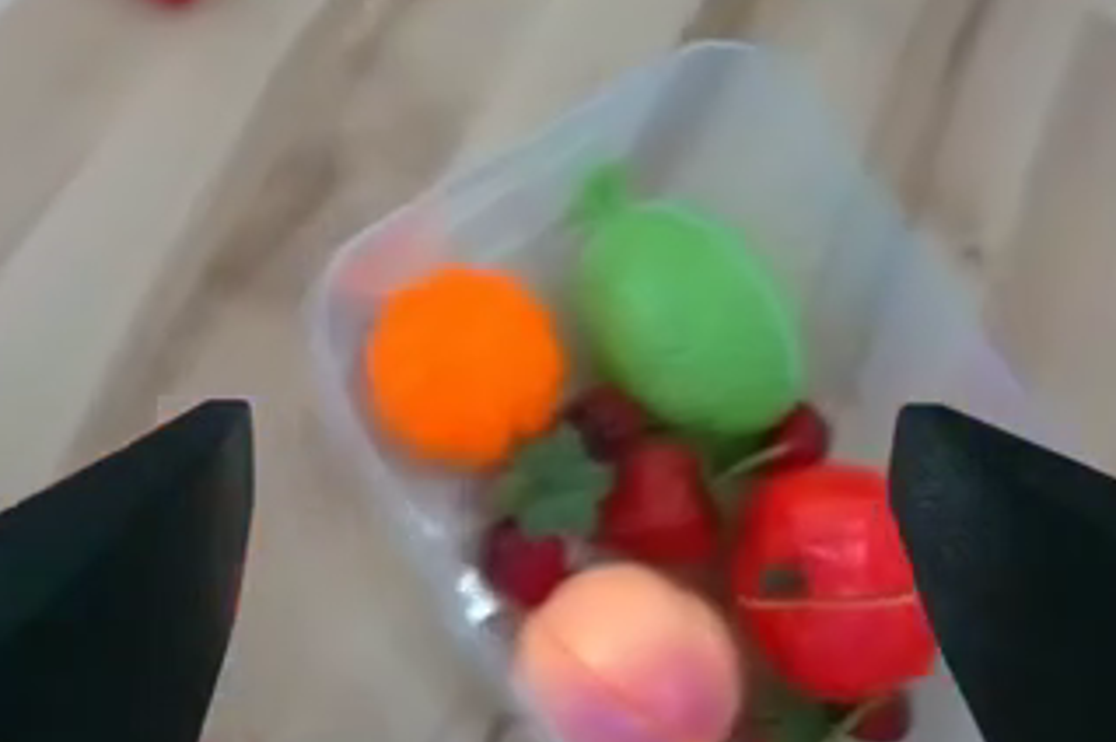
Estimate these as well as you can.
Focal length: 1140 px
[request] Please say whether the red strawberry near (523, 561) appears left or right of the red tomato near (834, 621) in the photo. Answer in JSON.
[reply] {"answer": "left"}
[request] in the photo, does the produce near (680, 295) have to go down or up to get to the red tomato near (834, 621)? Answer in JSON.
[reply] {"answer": "down"}
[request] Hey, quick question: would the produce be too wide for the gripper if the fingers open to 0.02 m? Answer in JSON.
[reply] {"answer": true}
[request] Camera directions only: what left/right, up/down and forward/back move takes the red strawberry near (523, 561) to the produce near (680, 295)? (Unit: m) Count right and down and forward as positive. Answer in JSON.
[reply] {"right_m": 0.041, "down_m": -0.068, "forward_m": 0.007}
